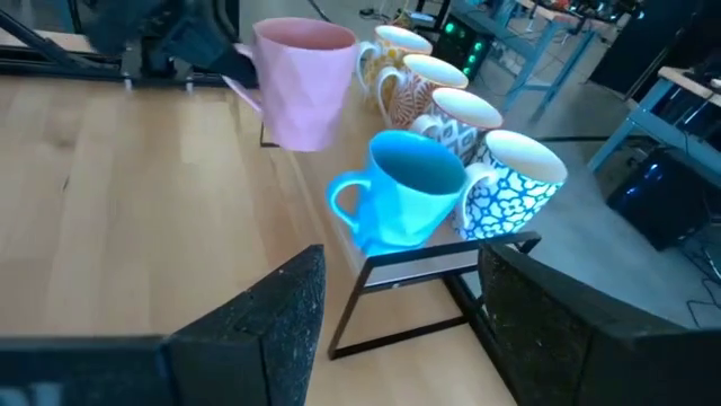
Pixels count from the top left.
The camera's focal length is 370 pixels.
Q1. If the image is given a quarter turn clockwise, would the mug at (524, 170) end up above or below the handle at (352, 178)?
(1) below
(2) above
A1. 1

Q2. If this were one lens of a stereo pair, which would show the larger disparity between left and right images: the cup or the handle?
(1) the handle
(2) the cup
A2. 1

Q3. Taking the top-left corner as the origin, which would have the minimum y pixel coordinate, the cup or the mug?
(1) the cup
(2) the mug
A3. 1

Q4. Would the mug get closer to the centre if the camera's view shifted right?
(1) no
(2) yes
A4. 2

